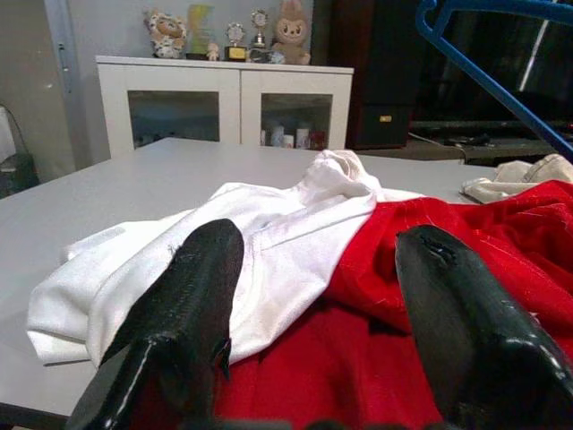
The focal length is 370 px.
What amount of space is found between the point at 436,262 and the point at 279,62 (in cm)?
116.5

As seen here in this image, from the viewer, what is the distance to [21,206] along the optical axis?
18.19 inches

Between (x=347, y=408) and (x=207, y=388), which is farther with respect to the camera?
(x=347, y=408)

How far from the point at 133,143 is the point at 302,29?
0.79 m

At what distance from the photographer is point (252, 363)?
0.20 meters

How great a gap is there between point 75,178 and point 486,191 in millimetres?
657

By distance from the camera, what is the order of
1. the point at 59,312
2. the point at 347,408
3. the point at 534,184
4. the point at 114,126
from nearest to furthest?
the point at 347,408 → the point at 59,312 → the point at 534,184 → the point at 114,126

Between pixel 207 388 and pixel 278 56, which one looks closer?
pixel 207 388

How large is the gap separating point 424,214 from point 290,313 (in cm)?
10.7

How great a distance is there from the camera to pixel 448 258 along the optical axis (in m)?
0.08

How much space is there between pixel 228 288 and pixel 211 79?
1063 millimetres

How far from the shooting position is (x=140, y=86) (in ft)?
3.22

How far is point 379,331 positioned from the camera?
22.7cm

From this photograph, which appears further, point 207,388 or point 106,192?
point 106,192

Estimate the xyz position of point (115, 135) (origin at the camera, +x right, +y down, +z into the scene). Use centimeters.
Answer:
(-48.6, -22.2, 100.5)

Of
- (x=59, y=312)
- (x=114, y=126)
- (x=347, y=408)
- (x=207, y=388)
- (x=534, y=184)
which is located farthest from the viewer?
(x=114, y=126)

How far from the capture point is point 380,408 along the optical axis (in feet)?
0.57

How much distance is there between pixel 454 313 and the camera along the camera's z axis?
67 millimetres

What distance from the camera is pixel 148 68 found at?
3.188 feet

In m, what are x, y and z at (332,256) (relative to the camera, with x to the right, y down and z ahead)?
(0.027, 0.026, 0.225)

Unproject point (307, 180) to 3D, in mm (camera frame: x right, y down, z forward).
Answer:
(22, -42, 444)

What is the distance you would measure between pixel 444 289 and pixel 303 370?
0.479 ft

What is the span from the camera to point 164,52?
1.25 m
